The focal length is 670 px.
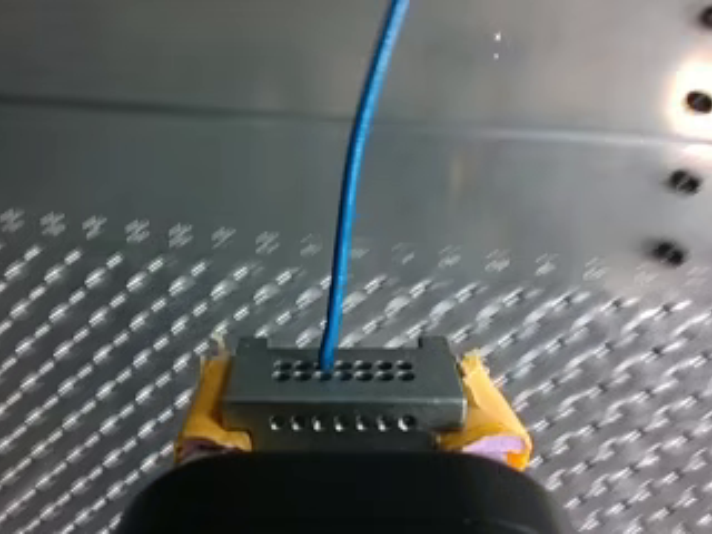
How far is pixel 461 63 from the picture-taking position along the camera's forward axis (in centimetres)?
26.3

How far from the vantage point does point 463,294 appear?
0.963 ft

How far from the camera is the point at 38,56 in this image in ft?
0.916

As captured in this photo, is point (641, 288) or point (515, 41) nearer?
point (515, 41)

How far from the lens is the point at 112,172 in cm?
29.2

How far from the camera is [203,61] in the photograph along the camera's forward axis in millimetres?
273

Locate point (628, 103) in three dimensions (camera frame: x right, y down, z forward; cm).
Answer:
(10.3, -6.2, 26.2)

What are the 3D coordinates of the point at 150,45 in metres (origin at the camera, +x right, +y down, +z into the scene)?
(-0.084, -0.090, 0.273)

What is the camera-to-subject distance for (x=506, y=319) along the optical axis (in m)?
0.294

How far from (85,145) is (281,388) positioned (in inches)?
8.50

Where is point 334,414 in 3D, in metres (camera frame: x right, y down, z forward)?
(-0.004, 0.025, 0.113)

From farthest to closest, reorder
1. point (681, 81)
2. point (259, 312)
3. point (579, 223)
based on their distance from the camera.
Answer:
point (259, 312) → point (579, 223) → point (681, 81)

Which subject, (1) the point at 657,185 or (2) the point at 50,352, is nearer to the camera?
(1) the point at 657,185

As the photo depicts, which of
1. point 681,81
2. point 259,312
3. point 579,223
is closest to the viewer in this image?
point 681,81

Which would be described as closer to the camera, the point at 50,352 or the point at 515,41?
the point at 515,41

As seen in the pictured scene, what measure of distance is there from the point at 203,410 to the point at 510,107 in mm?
193

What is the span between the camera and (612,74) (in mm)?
259

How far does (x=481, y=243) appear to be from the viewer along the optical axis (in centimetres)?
28.5

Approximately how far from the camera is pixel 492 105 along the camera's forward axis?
0.267 m

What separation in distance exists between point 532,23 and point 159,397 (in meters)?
0.235

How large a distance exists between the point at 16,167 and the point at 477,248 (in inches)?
8.11

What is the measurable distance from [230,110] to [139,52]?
4.3 centimetres
